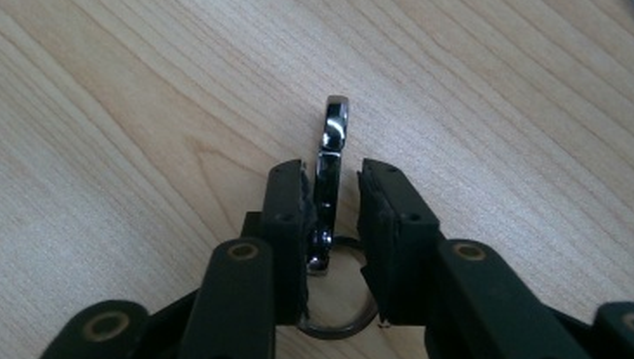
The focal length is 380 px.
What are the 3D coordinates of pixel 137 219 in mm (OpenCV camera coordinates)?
(-53, 12, 110)

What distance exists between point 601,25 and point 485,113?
0.162 ft

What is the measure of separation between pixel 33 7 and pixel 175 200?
77mm

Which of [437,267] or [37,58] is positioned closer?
[437,267]

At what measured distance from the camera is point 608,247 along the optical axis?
117 mm

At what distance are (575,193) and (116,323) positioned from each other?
0.127m

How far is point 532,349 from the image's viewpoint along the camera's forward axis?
49 millimetres

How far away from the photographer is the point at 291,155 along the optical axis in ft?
0.374

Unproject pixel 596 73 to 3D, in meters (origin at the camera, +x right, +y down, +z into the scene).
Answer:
(0.089, -0.034, 0.122)

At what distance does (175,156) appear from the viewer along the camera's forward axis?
0.112 meters

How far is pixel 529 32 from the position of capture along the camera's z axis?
0.122 metres

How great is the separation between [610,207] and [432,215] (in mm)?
81

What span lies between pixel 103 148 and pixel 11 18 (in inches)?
2.05

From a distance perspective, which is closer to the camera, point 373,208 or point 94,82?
point 373,208

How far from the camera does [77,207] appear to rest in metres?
0.109

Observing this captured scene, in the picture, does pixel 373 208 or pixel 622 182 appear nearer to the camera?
pixel 373 208

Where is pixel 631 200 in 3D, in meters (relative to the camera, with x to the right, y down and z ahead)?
(0.096, 0.006, 0.119)

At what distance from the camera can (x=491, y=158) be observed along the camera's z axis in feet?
0.385

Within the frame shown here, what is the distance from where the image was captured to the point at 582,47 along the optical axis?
12.2 centimetres

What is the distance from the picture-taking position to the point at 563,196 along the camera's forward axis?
118 mm

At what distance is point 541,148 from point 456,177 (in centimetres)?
2.9
